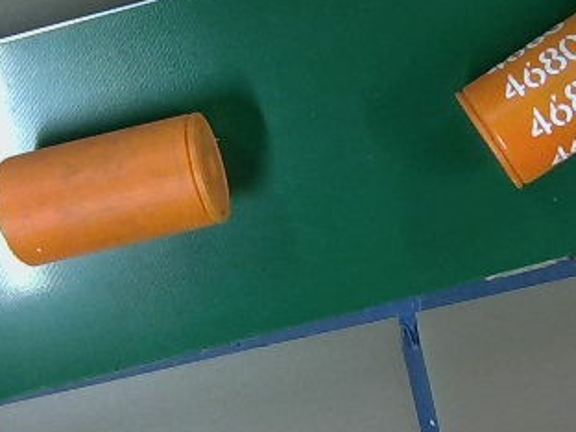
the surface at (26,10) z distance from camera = 42.9 centimeters
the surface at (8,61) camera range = 36.8 centimeters
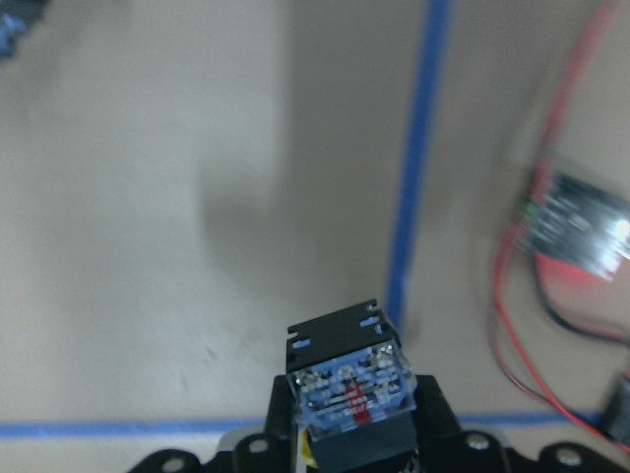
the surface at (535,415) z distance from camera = 25.3 centimeters
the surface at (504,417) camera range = 25.1 centimeters
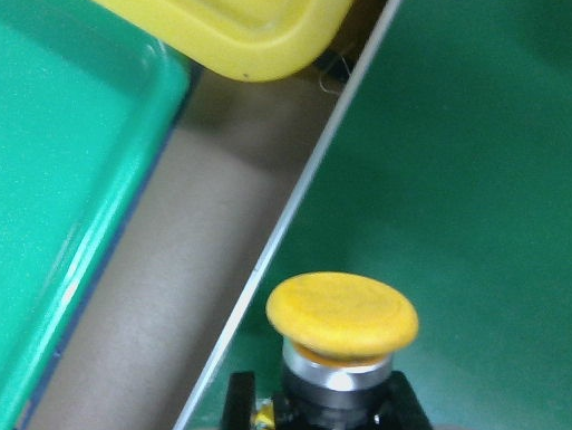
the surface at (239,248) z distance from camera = 25.2 centimeters
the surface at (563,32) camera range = 17.4 centimeters
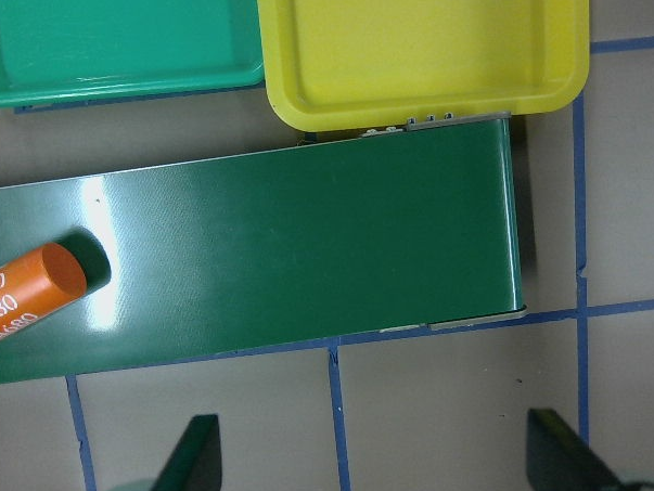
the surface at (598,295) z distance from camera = 47.6 centimeters
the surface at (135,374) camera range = 47.8 centimeters
